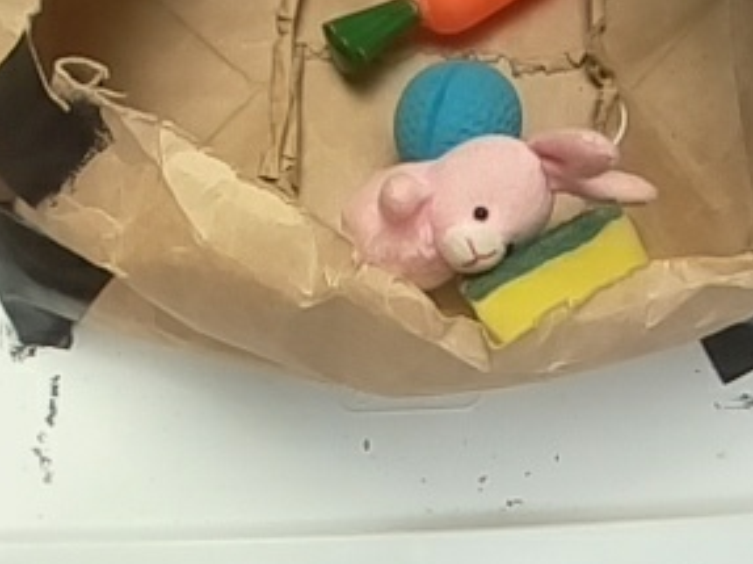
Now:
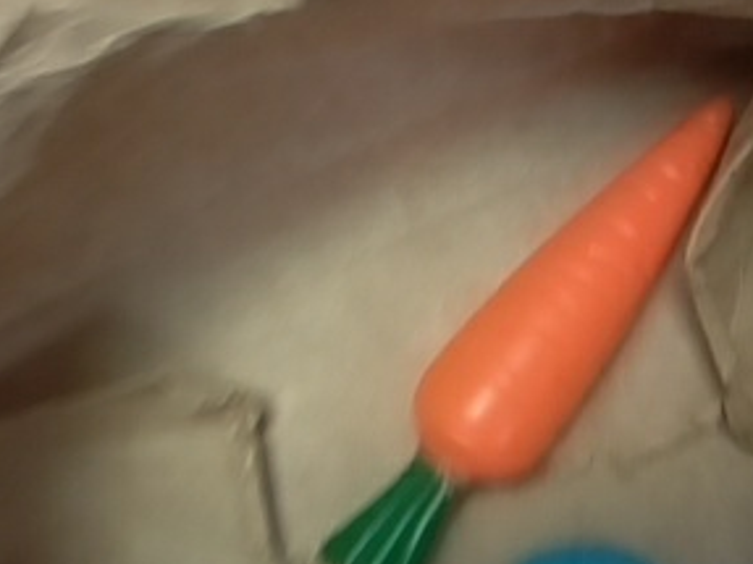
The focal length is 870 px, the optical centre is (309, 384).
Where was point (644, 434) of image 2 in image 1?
[535, 53]
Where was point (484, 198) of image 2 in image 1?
out of view
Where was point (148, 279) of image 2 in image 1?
out of view
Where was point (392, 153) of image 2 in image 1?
out of view
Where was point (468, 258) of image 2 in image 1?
out of view
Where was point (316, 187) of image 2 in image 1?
out of view
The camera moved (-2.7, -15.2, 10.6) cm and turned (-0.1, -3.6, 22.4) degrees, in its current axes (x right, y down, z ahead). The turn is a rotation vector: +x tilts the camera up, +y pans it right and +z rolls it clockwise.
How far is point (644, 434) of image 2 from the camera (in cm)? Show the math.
Match in image 1: (535, 53)
Lens distortion: small
Corrected for the turn = (535, 53) rotated by (0.1, 3.6, -22.4) degrees = (446, -26)
Shift in y = -26 - 434 = -460 px
Pixels from centre = -26 - 384 = -410 px
Depth = (focal length · move down - pixels from centre · move ahead) / shift = (870 · (-15.2) - (-410) · 10.6) / (-460) = (-13224 - (-4346)) / (-460) = -8878 / (-460) = 19.3 cm
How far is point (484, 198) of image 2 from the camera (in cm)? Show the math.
Match in image 1: out of view, so can't triangulate
Depth by eye ≈ 19.5 cm
